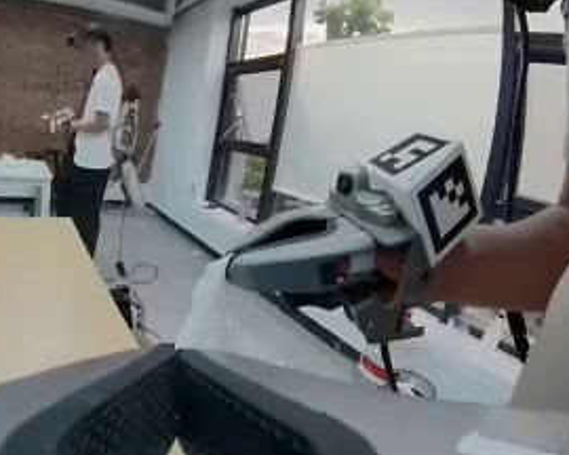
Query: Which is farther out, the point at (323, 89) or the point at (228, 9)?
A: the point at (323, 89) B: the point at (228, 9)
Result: B: the point at (228, 9)
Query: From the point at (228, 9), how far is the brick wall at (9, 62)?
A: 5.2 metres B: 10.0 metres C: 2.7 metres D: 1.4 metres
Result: C: 2.7 metres
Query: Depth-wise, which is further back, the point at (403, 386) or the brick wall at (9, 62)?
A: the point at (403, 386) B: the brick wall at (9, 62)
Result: B: the brick wall at (9, 62)
